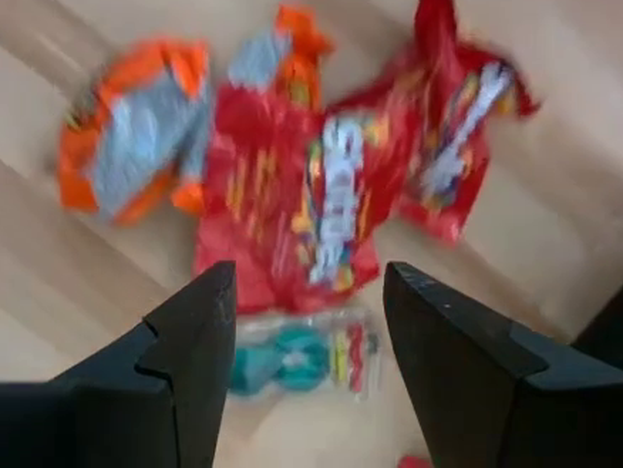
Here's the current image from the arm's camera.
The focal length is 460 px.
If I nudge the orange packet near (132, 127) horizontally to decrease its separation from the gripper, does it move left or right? Right
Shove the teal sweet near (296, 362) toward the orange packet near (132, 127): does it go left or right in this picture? Left
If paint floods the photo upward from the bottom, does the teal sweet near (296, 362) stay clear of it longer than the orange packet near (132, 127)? No
